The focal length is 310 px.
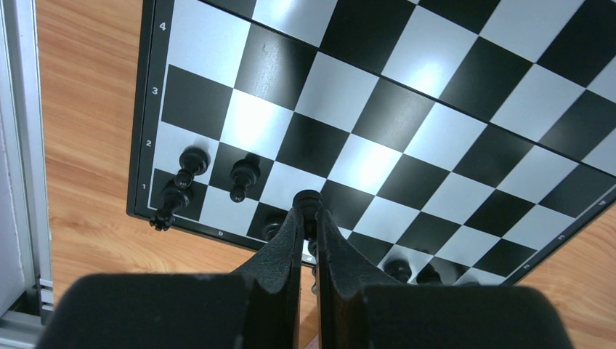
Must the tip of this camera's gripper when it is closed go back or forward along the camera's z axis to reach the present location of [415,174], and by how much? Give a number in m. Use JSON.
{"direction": "forward", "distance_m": 0.029}

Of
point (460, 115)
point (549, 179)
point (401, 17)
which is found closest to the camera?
point (401, 17)

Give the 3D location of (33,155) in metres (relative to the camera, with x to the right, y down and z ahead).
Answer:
(-0.222, -0.018, 0.245)

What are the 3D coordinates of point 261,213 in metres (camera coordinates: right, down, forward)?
(-0.033, 0.022, 0.198)

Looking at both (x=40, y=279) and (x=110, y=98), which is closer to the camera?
(x=110, y=98)

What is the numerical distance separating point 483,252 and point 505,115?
0.102 metres

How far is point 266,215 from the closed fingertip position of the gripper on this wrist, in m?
0.057

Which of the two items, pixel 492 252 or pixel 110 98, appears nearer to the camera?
pixel 110 98

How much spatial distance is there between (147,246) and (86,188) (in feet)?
0.201

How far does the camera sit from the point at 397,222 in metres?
0.200

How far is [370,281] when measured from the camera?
0.244ft

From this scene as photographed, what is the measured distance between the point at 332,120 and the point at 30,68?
182mm

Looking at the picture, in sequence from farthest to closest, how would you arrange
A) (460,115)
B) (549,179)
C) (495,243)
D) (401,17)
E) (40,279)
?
(40,279)
(495,243)
(549,179)
(460,115)
(401,17)

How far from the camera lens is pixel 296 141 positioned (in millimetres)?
169

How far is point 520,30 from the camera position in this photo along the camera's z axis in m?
0.136

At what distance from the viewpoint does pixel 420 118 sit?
160mm

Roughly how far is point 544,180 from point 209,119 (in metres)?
0.191

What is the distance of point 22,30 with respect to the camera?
17.3 centimetres

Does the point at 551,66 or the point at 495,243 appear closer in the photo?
the point at 551,66

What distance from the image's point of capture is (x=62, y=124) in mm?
184

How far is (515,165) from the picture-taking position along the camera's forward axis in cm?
17.5

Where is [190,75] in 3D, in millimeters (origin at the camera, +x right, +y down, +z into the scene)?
(-59, -49, 150)

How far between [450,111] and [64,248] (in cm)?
29.3

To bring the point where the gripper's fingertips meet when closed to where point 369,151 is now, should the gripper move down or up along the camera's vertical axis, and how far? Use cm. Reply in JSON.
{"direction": "up", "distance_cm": 3.2}

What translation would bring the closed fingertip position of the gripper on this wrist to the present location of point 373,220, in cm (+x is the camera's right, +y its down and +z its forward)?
(3.9, 1.0, 5.0)

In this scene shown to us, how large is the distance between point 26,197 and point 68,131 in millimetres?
154

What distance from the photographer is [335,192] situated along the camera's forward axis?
0.187 meters
